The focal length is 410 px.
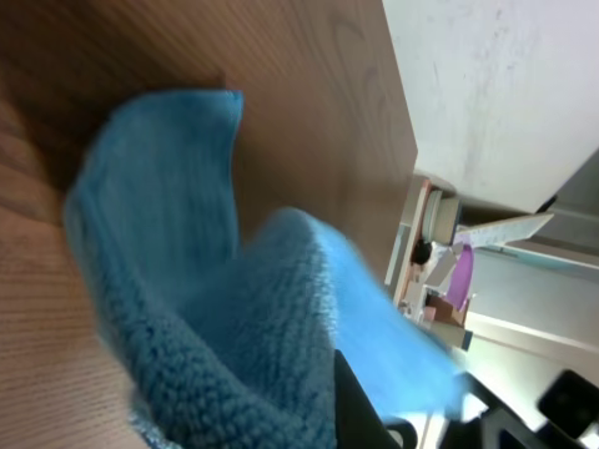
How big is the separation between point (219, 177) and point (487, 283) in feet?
10.860

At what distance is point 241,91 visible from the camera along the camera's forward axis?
0.878 feet

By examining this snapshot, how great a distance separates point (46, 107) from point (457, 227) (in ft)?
5.062

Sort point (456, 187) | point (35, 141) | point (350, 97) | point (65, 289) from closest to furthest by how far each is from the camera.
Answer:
point (35, 141), point (65, 289), point (350, 97), point (456, 187)

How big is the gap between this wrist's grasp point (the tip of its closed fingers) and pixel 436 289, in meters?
1.560

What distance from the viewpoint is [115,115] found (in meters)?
0.184

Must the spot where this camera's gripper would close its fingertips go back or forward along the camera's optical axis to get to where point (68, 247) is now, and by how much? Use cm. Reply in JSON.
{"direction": "forward", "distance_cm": 8.3}

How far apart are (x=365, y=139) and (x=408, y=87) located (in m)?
0.239

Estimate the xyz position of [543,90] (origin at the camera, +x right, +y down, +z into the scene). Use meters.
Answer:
(0.399, -0.219, 0.649)

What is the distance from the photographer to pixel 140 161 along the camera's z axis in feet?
0.646

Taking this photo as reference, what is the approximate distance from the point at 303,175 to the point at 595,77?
0.503 meters

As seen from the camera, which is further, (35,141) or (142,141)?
(142,141)

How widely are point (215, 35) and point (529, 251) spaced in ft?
7.750

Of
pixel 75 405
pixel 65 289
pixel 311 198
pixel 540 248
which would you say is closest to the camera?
pixel 65 289

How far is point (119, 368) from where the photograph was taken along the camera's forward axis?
0.742 feet

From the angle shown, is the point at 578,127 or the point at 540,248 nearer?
the point at 578,127

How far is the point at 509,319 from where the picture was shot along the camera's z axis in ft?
10.136

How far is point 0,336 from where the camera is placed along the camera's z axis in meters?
0.161

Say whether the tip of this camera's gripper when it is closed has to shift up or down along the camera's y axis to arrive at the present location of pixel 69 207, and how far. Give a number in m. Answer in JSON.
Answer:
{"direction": "up", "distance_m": 0.041}

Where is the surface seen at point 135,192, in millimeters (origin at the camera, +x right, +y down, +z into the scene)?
(-79, -15, 197)

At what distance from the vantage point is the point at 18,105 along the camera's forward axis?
146 millimetres

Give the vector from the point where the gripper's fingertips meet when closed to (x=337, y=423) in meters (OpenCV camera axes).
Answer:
(0.005, -0.004, -0.034)

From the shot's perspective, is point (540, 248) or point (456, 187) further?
point (540, 248)

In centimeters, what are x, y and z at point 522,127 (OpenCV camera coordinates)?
(45.0, -19.5, 80.4)

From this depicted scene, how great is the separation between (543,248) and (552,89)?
1.808 m

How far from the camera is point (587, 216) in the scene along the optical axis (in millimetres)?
2624

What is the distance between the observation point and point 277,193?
0.355 metres
